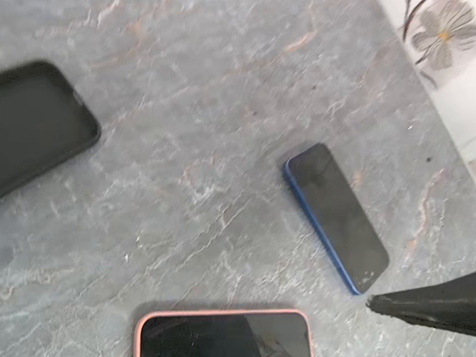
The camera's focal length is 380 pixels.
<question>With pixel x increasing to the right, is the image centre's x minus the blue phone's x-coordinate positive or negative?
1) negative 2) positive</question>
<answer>1) negative</answer>
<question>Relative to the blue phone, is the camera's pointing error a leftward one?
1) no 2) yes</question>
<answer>2) yes</answer>
